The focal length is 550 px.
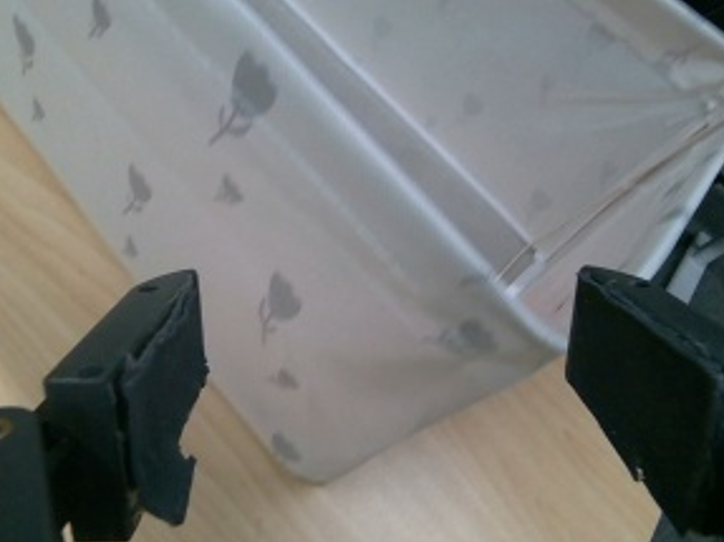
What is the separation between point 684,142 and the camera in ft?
1.088

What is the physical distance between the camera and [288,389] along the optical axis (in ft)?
0.772

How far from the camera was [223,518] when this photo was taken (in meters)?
0.267

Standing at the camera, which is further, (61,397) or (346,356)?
(346,356)

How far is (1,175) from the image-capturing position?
311 millimetres

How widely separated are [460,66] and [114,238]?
0.930 feet

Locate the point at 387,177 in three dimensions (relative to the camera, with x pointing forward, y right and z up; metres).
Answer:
(0.145, 0.007, 0.025)

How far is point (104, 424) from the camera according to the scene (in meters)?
0.064

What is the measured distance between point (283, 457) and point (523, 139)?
0.936 feet

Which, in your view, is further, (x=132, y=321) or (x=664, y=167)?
(x=664, y=167)

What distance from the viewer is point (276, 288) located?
204 mm

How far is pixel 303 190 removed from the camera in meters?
0.166

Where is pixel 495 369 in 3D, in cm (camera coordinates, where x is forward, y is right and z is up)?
(15.9, 3.8, -2.8)

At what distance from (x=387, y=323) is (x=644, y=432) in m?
0.098

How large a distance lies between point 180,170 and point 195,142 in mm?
22

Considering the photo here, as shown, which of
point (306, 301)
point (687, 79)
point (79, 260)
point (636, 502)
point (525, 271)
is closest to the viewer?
point (306, 301)

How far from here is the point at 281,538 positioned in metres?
0.273

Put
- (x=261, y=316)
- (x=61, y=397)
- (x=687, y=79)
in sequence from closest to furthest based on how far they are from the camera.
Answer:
(x=61, y=397) < (x=261, y=316) < (x=687, y=79)

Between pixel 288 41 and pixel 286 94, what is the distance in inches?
13.65

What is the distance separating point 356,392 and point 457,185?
0.281 meters

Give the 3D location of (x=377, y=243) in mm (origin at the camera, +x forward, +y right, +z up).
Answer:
(157, 4, 8)

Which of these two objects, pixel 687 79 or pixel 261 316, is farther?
pixel 687 79

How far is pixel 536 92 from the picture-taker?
15.43 inches
